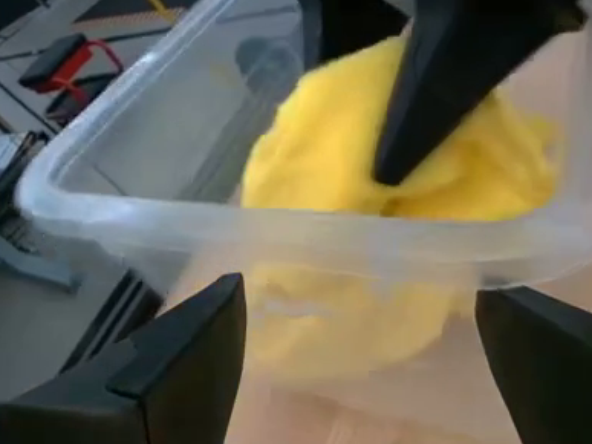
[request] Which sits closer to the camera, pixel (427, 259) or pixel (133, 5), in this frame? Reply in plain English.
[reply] pixel (427, 259)
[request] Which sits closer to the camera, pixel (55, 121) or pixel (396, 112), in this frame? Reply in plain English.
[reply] pixel (396, 112)
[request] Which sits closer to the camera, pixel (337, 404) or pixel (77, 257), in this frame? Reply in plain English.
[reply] pixel (337, 404)
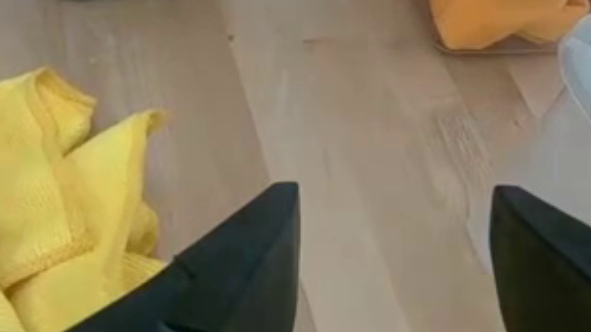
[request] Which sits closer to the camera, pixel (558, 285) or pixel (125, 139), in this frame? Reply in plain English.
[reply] pixel (558, 285)
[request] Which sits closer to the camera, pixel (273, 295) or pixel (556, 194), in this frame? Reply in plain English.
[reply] pixel (273, 295)
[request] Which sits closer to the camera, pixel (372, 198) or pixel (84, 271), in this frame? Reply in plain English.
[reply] pixel (84, 271)
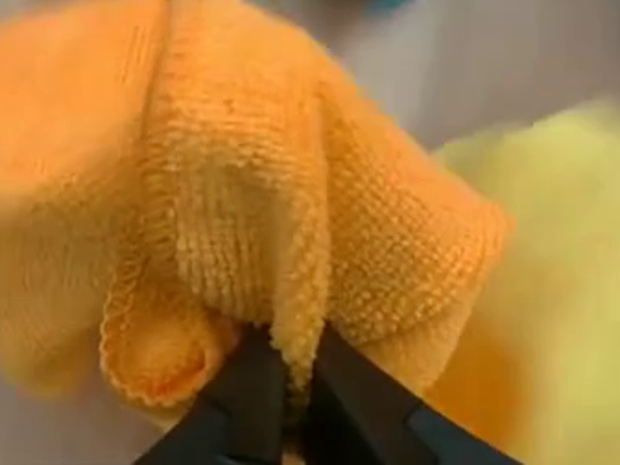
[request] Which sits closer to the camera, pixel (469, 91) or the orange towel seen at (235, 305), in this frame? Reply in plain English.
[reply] the orange towel seen at (235, 305)
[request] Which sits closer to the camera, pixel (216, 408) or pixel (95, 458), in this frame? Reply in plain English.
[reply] pixel (216, 408)
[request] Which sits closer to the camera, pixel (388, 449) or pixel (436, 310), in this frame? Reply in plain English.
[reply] pixel (388, 449)
